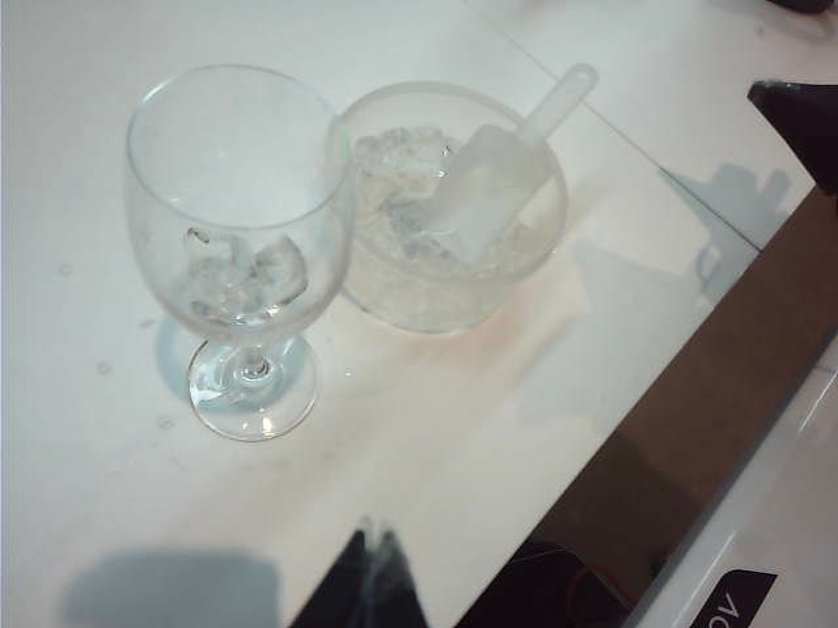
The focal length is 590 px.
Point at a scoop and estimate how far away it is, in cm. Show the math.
Pixel: (499, 170)
Opposite edges: (481, 126), (545, 179)
Size in pixels = √((545 − 481)² + (179 − 126)²) = 83 px
Actual size ≈ 5.8 cm
Depth = focal length × actual size ÷ size in pixels = 590 × 5.8 ÷ 83 = 41.2 cm
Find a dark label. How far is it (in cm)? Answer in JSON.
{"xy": [731, 607], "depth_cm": 37.4}
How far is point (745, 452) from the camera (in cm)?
44.1
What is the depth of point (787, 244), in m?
1.675
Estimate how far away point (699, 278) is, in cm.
46.4
